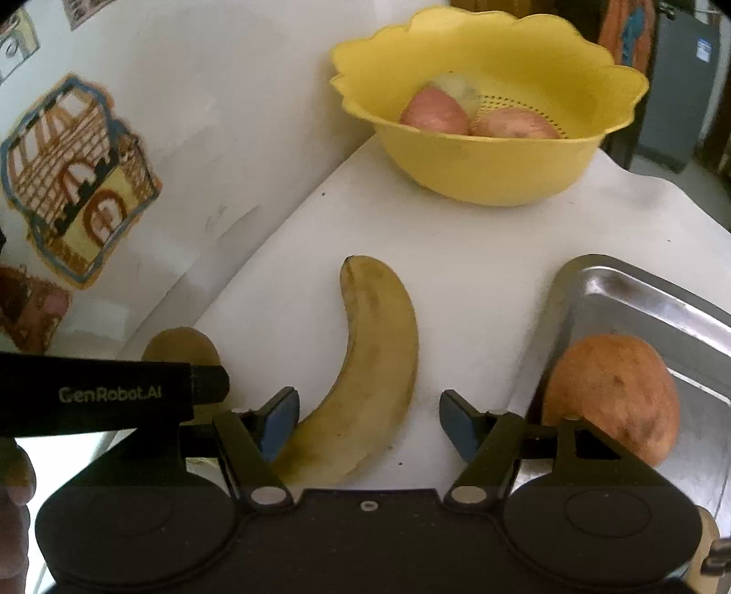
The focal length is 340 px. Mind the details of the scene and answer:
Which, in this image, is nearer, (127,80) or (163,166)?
(127,80)

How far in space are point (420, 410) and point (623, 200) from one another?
0.771ft

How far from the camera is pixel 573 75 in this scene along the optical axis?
18.1 centimetres

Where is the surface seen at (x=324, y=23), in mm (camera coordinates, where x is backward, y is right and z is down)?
(-198, -36, -234)

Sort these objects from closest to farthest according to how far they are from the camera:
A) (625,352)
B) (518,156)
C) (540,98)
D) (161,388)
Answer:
(161,388)
(625,352)
(518,156)
(540,98)

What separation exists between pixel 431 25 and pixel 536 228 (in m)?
0.201

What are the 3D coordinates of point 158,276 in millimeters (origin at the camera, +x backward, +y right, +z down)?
(-185, -132, -24)

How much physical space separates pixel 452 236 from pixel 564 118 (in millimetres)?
161

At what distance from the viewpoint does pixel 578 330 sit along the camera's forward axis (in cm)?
16.7

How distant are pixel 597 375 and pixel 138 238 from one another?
23.6 cm

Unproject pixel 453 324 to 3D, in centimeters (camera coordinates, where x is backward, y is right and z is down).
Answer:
(-18.7, 4.7, 0.5)

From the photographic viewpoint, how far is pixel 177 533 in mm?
41

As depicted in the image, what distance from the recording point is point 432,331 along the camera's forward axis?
0.187 meters

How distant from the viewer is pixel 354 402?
0.144 m

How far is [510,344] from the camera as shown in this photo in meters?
0.175

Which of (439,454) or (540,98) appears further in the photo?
(540,98)

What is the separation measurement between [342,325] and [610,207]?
0.224 metres

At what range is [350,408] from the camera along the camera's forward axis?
14.2cm

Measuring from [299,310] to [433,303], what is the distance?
0.081 metres

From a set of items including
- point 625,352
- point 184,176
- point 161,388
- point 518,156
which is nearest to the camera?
point 161,388

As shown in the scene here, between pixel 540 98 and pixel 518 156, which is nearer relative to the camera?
pixel 518 156

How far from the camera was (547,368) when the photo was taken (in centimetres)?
15.4

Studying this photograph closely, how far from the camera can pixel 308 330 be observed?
0.200 m
